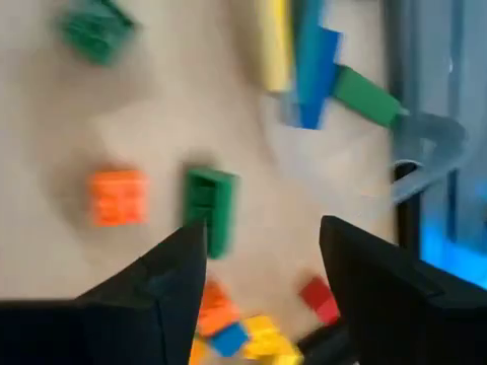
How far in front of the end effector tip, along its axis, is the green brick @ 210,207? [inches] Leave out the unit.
4.7
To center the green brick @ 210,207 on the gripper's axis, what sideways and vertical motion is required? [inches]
1.0 to the left / 1.8 down
